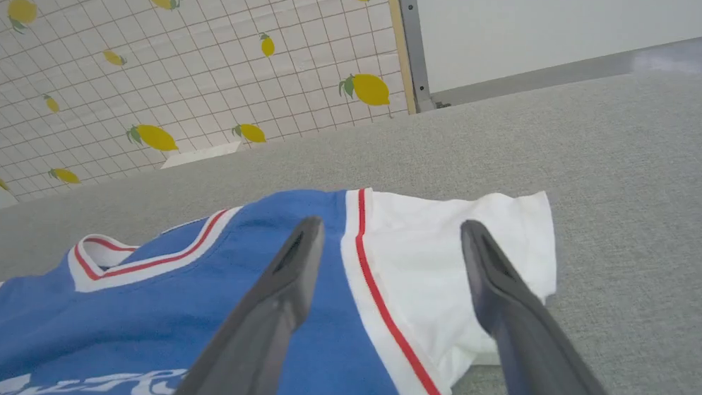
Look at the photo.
Query: how far away is the lemon-patterned tiled wall at <174, 63> from pixel <634, 0>
Roughly is fine. Spell it out.
Result: forty-six inches
Query: Has pixel <634, 0> got more than 67 inches of space between it and the camera?
Result: no
Query: Identify the one closer to the camera: the lemon-patterned tiled wall at <174, 63> or pixel <527, 69>.
Result: the lemon-patterned tiled wall at <174, 63>
Query: Is the gap between the camera and pixel <524, 111> smaller than 20 inches?
Result: yes
